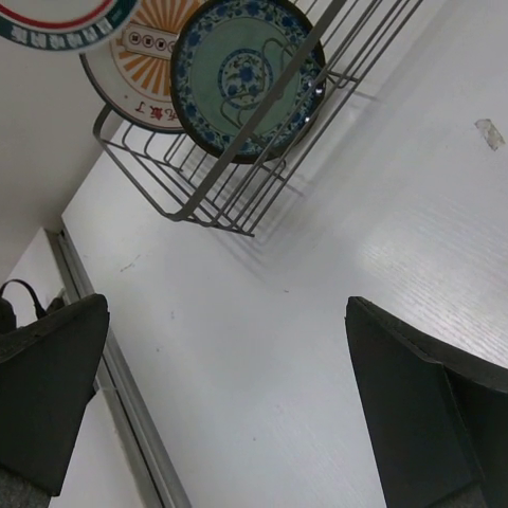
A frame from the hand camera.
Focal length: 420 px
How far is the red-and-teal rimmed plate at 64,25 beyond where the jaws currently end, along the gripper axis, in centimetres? 30.2 cm or so.
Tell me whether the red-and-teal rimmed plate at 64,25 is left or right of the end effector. Left, that's it.
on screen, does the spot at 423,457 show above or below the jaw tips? The spot at 423,457 appears below the jaw tips in the photo.
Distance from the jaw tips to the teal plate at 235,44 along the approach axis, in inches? It's 11.8 in.
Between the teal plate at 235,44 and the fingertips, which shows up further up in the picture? In the picture, the teal plate at 235,44 appears further up.
